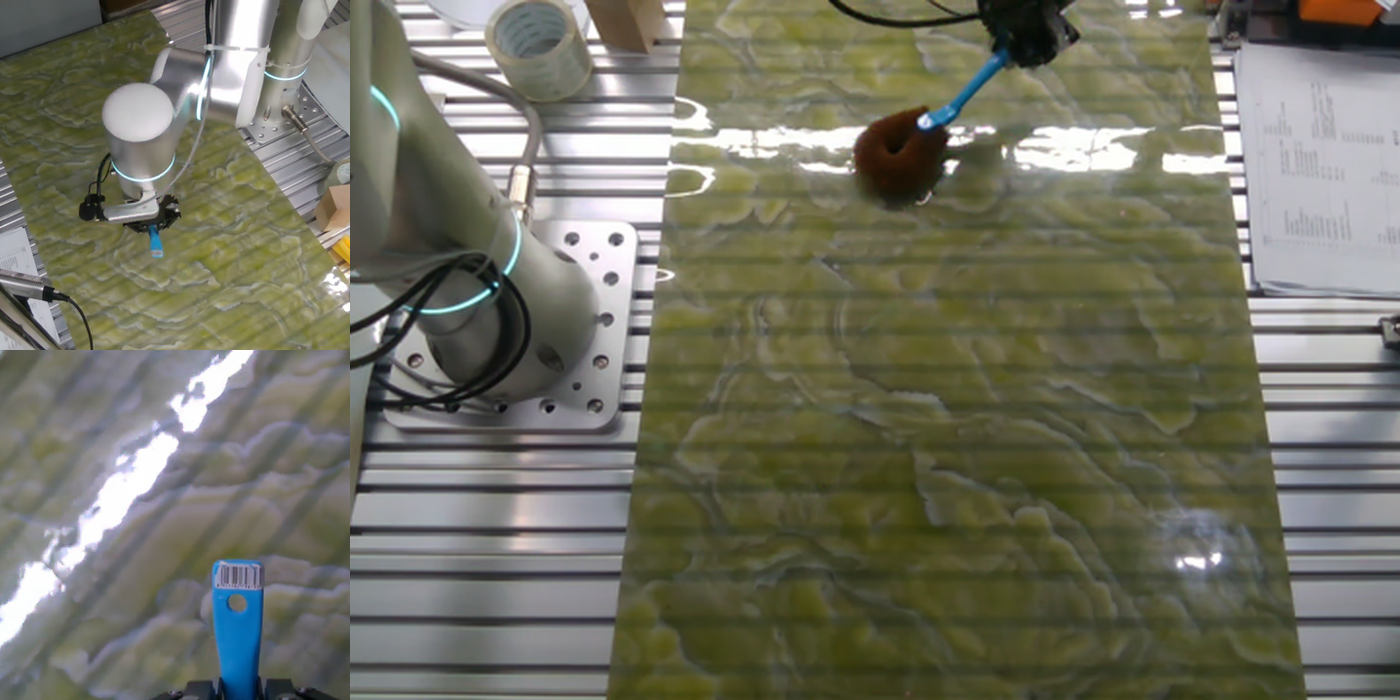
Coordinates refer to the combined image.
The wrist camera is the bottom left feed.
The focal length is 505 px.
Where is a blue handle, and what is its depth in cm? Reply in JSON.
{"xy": [237, 625], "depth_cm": 15.7}
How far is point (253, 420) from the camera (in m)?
0.359
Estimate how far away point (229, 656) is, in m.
0.157
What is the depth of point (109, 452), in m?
0.374
